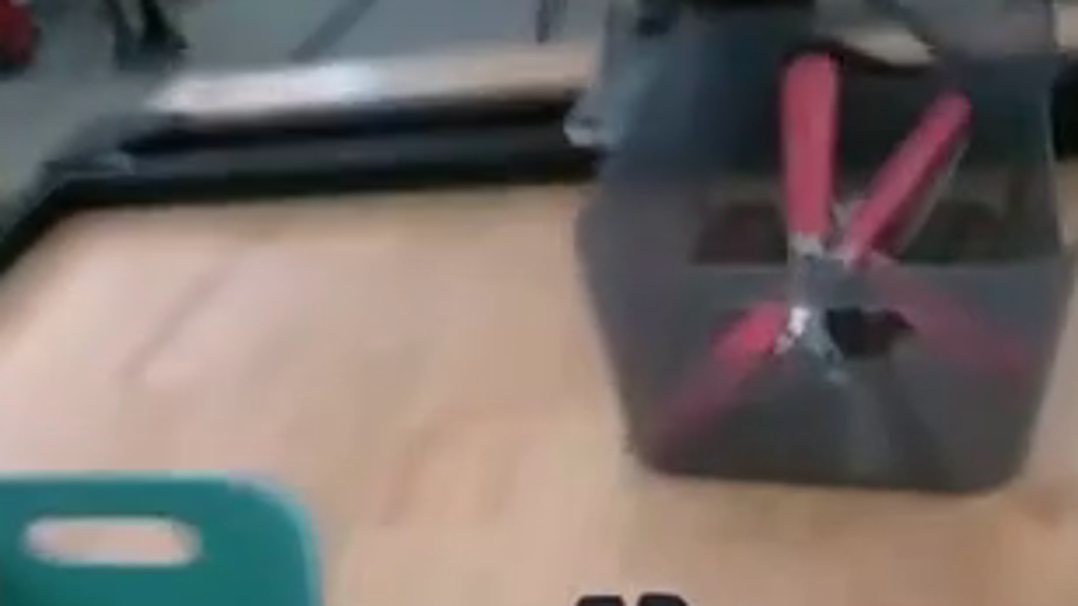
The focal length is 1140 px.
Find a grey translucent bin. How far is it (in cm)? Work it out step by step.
Location: (908, 415)
Endpoints: (578, 235), (1074, 268)
Size in pixels = sqrt((1074 - 578)^2 + (268 - 235)^2) = 497 px
Real size: about 13.2 cm
Depth = focal length * real size / size in pixels = 1140 * 13.2 / 497 = 30.3 cm
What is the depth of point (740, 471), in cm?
35.7
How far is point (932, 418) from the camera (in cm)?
32.5
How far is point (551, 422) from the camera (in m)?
0.398
